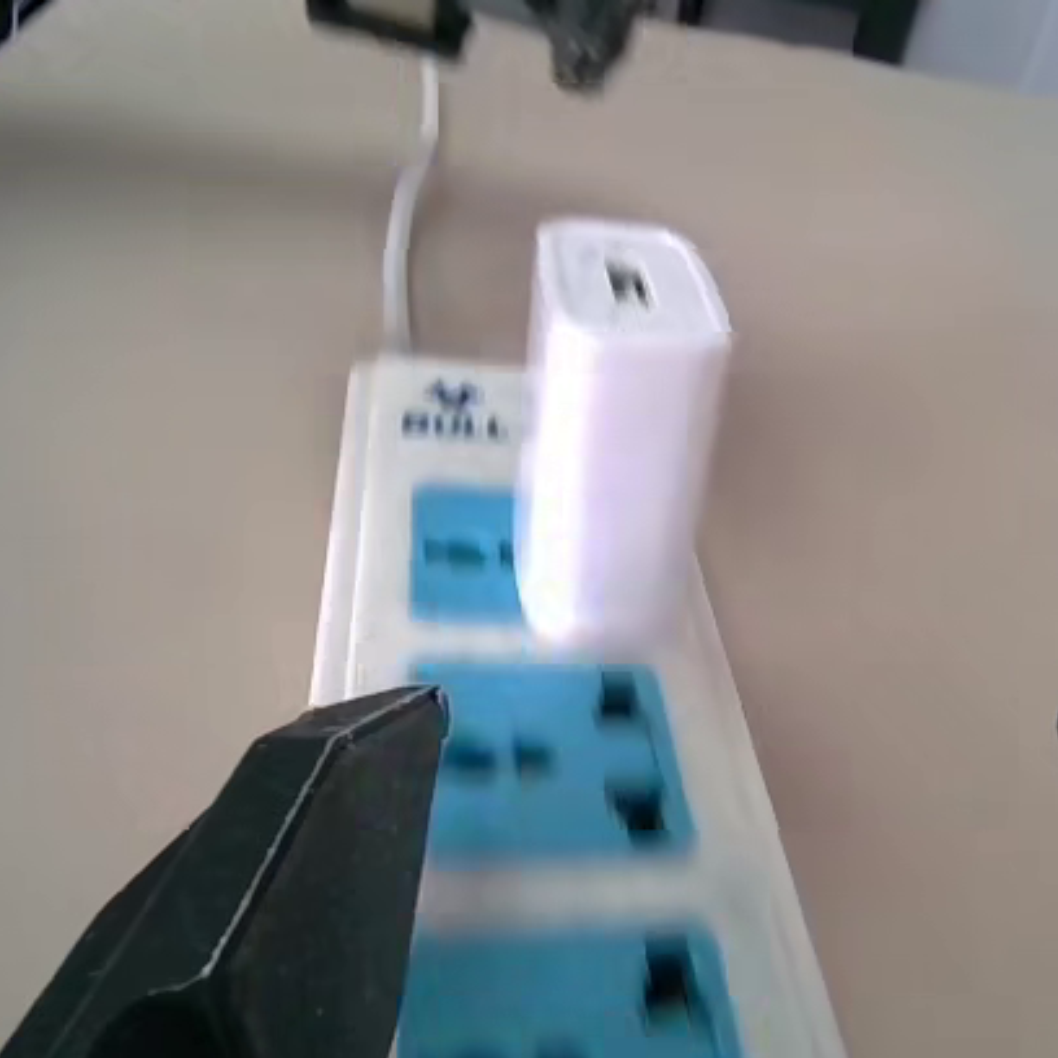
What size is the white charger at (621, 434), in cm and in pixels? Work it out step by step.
Physical size ≈ 6.6 cm
Opposite edges: (605, 642), (639, 223)
Size in pixels = √((639 - 605)² + (642 - 223)²) = 420 px
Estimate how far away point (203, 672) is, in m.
0.172
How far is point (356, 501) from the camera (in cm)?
18.0
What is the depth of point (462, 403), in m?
0.206
